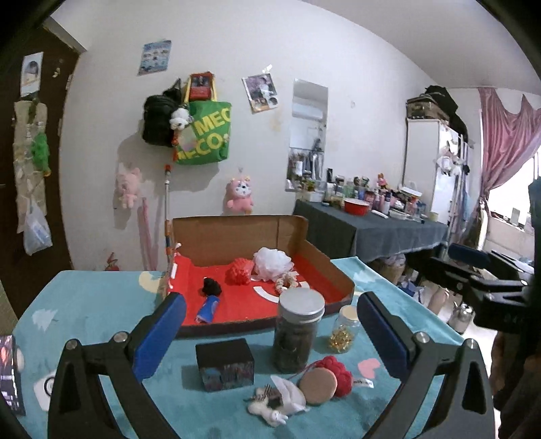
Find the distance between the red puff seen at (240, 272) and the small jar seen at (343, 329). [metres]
0.254 metres
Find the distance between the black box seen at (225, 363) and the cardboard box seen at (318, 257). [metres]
0.363 metres
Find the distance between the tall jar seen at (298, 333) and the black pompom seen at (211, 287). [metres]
0.238 metres
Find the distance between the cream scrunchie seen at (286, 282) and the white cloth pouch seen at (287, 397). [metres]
0.290 metres
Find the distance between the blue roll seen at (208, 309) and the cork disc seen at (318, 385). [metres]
0.233 metres
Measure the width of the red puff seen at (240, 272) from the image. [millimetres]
56 millimetres
